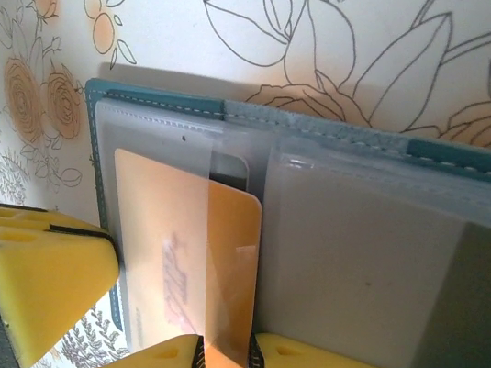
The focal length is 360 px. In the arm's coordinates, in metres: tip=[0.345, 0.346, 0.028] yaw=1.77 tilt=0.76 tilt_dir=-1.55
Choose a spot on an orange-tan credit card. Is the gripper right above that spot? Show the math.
Orange-tan credit card: at (235, 259)
Where the gripper would land: (241, 339)
Error right in the picture ~ -0.003 m
Error up in the picture ~ 0.023 m
Picture right, in the arm's axes = (cos(yaw), sin(yaw)) = (cos(1.77), sin(1.77)) = (-0.198, 0.980)
Picture up, in the arm's axes = (-sin(yaw), cos(yaw)) = (-0.980, -0.198)
Move = error right * picture right + error up * picture up = -0.003 * (-0.198, 0.980) + 0.023 * (-0.980, -0.198) = (-0.022, -0.007) m
Goal = tip + move = (0.345, 0.346) + (-0.022, -0.007) = (0.323, 0.339) m
Distance to move = sqrt((-0.022)**2 + (-0.007)**2) = 0.023 m
Lined up (within 0.02 m)? 0.023 >= 0.02, so no
